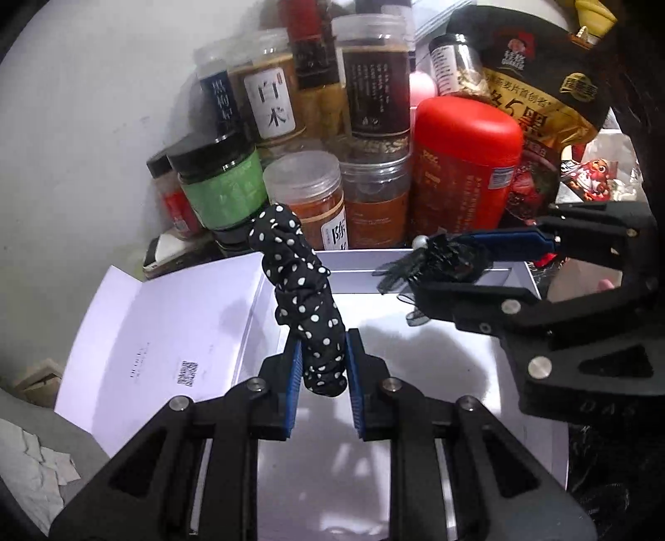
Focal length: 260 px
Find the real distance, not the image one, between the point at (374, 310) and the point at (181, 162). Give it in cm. 20cm
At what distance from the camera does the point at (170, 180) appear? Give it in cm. 22cm
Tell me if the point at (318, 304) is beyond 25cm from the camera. nope
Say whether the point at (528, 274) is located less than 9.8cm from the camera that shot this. nope
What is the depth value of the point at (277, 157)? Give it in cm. 21cm
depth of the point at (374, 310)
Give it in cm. 23cm
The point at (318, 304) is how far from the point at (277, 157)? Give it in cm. 16cm
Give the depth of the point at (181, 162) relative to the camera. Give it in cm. 16cm
